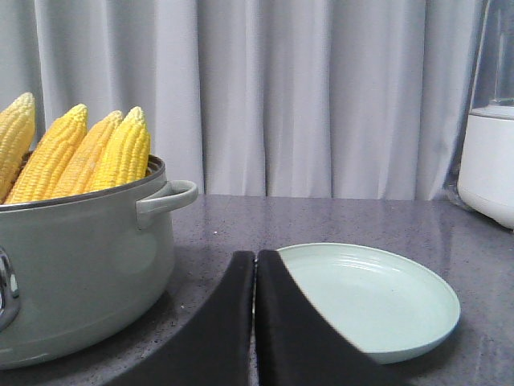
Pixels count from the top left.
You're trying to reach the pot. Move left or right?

left

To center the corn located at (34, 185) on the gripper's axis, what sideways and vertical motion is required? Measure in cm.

left by 21.7, down by 7.5

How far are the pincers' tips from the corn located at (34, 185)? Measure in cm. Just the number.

34.9

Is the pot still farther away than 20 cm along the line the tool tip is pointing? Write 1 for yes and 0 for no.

0

